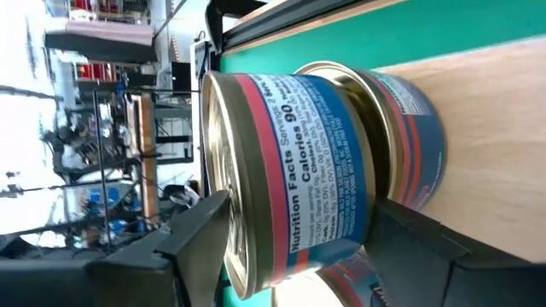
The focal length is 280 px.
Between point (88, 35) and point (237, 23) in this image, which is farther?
point (88, 35)

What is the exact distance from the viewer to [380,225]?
0.086 m

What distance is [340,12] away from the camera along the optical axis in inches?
8.59

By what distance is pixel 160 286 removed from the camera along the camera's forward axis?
0.045 meters

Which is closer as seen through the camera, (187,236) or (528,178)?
(187,236)

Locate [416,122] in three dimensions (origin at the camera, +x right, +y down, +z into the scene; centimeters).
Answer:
(5.8, -1.2, 11.1)

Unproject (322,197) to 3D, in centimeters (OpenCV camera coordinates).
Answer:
(1.5, 1.4, 8.3)

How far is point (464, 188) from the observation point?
11.3 centimetres

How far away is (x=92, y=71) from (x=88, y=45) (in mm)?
352

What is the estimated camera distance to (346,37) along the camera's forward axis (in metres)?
0.216

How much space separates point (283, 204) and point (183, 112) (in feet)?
6.509

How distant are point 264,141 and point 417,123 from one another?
0.069 metres

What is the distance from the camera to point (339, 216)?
87 millimetres

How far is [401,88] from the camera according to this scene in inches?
4.68

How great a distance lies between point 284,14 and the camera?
273mm

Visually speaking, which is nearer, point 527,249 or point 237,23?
point 527,249

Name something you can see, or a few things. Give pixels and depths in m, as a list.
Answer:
- shelf (486,162): 0.105 m

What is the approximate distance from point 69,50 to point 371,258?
4716 mm
